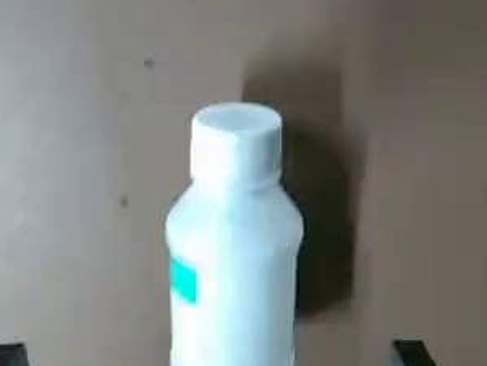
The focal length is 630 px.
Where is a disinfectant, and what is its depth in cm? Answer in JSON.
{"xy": [235, 297], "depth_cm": 20.0}
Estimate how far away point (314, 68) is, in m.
0.211
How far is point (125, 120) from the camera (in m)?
0.227
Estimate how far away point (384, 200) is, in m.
0.224
